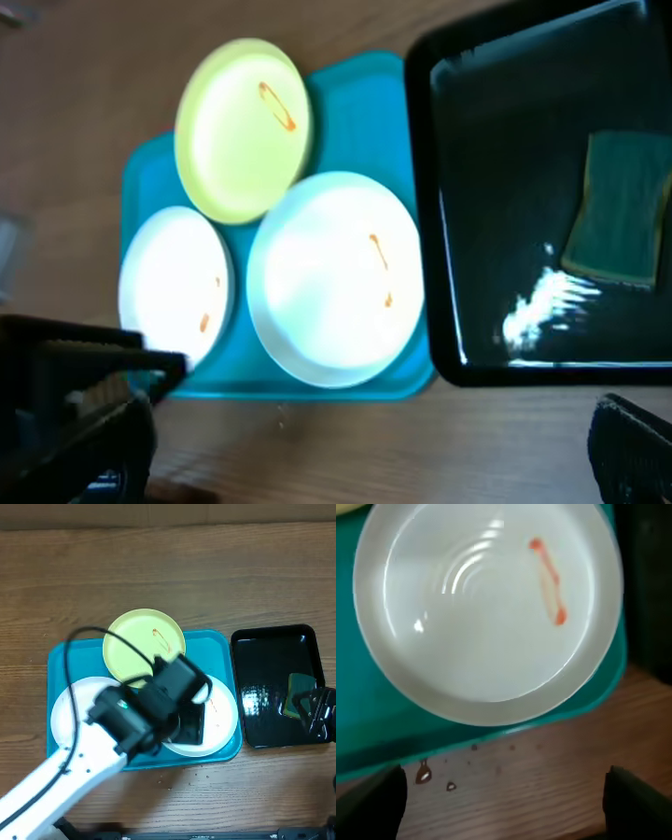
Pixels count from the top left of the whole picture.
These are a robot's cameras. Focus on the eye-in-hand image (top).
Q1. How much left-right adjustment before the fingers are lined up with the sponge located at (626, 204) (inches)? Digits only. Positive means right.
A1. 6.4

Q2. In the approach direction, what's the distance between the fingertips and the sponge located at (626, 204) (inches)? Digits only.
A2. 8.1

